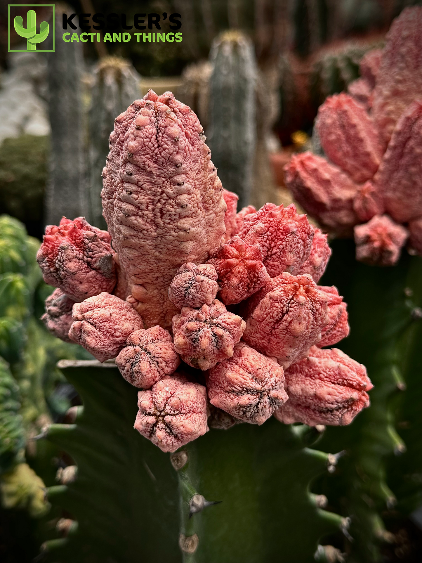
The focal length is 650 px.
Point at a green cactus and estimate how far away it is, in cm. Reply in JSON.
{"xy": [233, 112], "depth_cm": 47.0}
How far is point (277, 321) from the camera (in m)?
0.171
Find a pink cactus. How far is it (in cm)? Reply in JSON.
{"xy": [159, 200], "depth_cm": 16.4}
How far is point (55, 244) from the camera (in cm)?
17.9
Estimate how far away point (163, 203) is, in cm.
16.5
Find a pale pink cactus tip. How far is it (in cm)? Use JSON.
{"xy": [324, 389], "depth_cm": 17.9}
